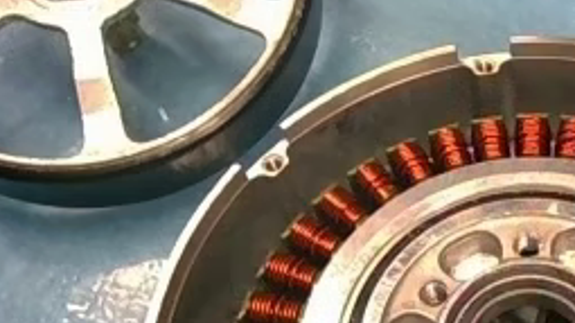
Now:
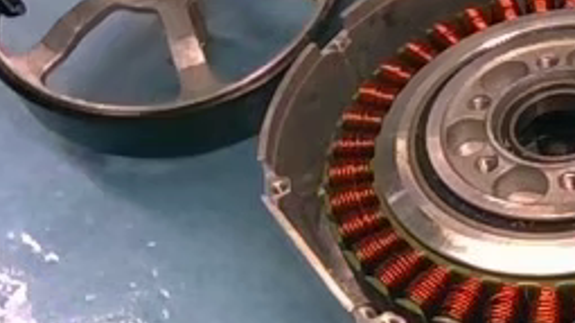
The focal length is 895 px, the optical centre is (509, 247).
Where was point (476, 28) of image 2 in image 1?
[449, 163]
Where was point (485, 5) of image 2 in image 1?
[465, 126]
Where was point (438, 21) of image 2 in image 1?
[404, 138]
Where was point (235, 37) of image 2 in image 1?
[173, 47]
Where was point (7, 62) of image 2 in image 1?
out of view
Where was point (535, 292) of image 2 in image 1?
out of view
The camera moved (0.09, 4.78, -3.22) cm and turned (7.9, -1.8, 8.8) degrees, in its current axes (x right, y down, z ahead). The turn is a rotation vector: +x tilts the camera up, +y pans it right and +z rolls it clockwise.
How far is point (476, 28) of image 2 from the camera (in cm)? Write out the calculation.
Same point in image 1: (449, 163)
Lens distortion: small
Without the rotation = (449, 163) rotated by (-7.9, 1.8, -8.8) degrees = (475, 294)
Shift in y = 294 - 28 = 266 px
Pixels from centre = 294 - 247 = 47 px
Depth = (focal length * move down - pixels from centre * move ahead) / shift = (895 * 4.78 - 47 * (-3.22)) / 266 = (4278.1 - (-151.34)) / 266 = 4429.44 / 266 = 16.7 cm
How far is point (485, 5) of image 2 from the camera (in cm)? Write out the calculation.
Same point in image 1: (465, 126)
Lens distortion: small
Without the rotation = (465, 126) rotated by (-7.9, 1.8, -8.8) degrees = (485, 256)
Shift in y = 256 - 5 = 251 px
Pixels from centre = 256 - 247 = 9 px
Depth = (focal length * move down - pixels from centre * move ahead) / shift = (895 * 4.78 - 9 * (-3.22)) / 251 = (4278.1 - (-28.98)) / 251 = 4307.08 / 251 = 17.2 cm
